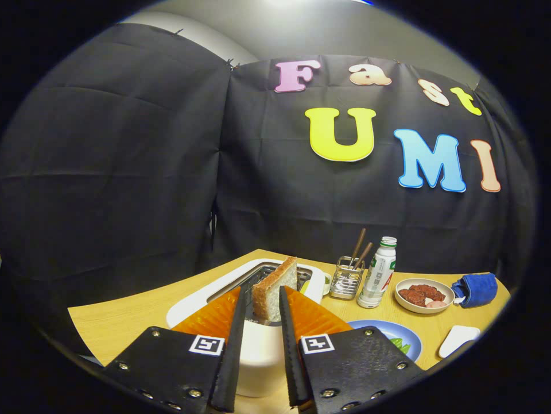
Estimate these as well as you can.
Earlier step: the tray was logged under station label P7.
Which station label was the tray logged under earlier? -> The tray was logged under station label P7.
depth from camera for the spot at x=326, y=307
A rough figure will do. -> 38 centimetres
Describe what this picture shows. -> A gripper with orange fingers is holding a slice of bread over a wooden table with food and containers, in front of a black curtain decorated with colourful letters.
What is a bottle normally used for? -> A bottle is normally used for holding and pouring liquids.
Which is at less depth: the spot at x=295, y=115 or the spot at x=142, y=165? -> The spot at x=142, y=165
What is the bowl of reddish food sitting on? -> The bowl of reddish food is sitting on the wooden table.
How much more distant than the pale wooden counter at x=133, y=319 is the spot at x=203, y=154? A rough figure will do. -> 57 centimetres
